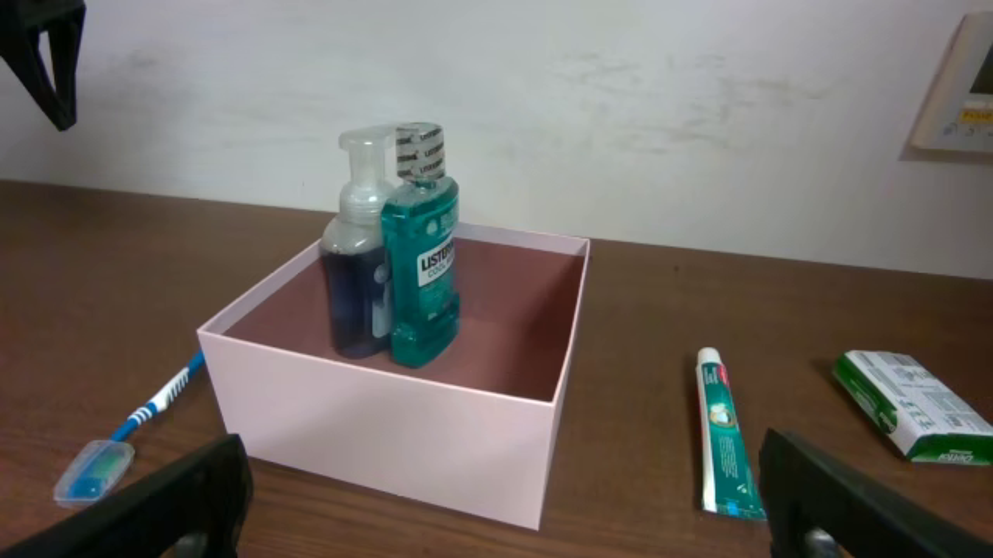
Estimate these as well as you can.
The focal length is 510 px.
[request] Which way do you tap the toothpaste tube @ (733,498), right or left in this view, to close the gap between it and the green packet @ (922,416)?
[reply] Right.
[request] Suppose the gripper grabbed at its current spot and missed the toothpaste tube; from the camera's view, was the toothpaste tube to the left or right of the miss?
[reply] Right.
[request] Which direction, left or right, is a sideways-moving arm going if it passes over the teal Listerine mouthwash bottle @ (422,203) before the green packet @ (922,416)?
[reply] Right.
